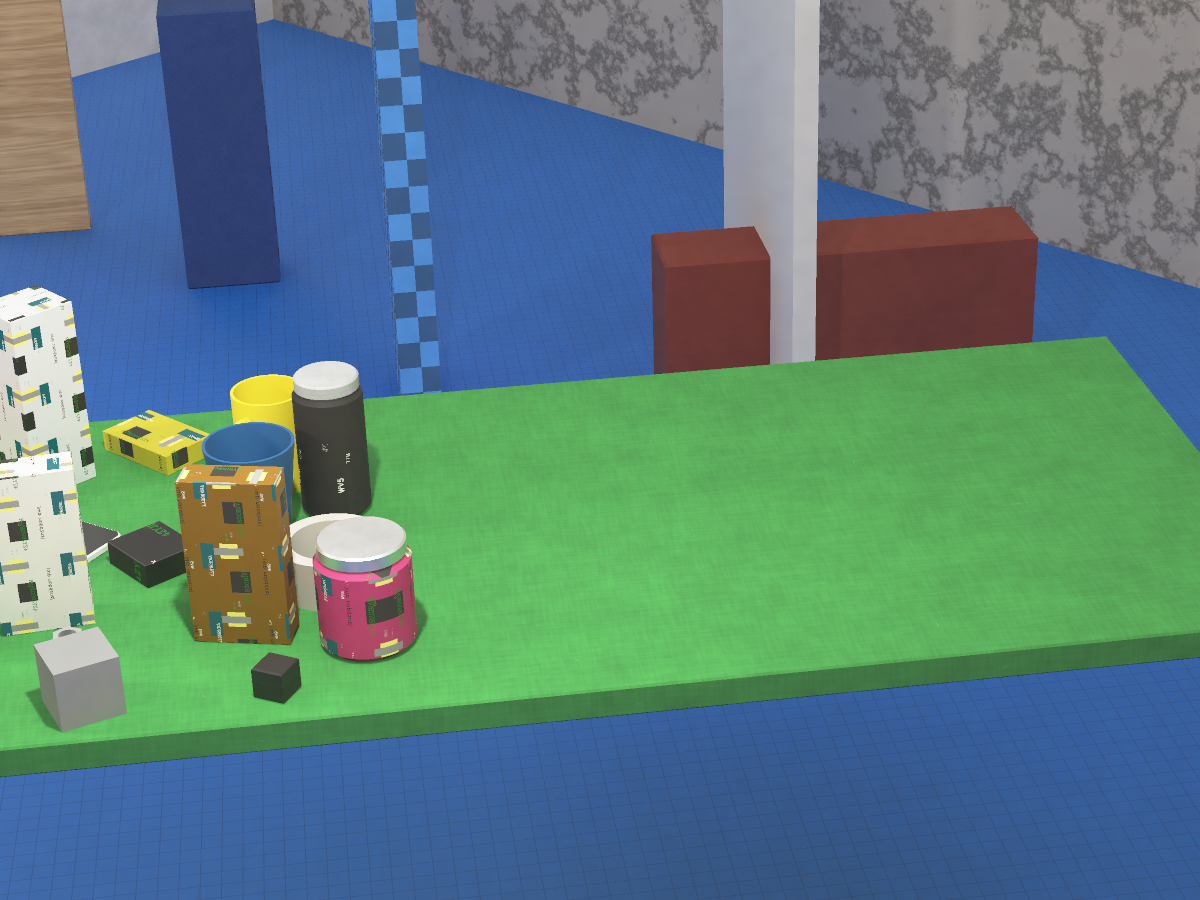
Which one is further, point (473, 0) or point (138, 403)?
point (473, 0)

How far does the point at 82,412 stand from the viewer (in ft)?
7.909

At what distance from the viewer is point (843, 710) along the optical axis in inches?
123.62

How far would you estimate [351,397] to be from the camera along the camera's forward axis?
7.536 feet

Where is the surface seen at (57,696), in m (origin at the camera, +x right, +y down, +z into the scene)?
(-0.461, 0.210, 2.006)

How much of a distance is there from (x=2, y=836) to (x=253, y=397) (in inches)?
33.36

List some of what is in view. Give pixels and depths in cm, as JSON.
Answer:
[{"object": "box", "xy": [42, 547], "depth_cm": 213.6}]

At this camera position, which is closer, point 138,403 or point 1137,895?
point 1137,895

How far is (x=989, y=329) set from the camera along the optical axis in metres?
3.825

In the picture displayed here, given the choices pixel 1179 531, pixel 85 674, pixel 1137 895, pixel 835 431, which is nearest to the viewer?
pixel 85 674

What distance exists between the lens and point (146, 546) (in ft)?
7.415

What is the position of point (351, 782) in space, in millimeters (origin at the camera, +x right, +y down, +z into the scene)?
(-319, 426, 3025)

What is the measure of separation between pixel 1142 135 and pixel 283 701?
2731mm

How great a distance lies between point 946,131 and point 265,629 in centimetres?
281.8

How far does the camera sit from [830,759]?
3039mm

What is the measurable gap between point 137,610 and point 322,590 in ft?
0.721

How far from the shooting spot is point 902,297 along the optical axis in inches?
148.73

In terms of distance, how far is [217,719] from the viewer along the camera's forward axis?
2034 millimetres
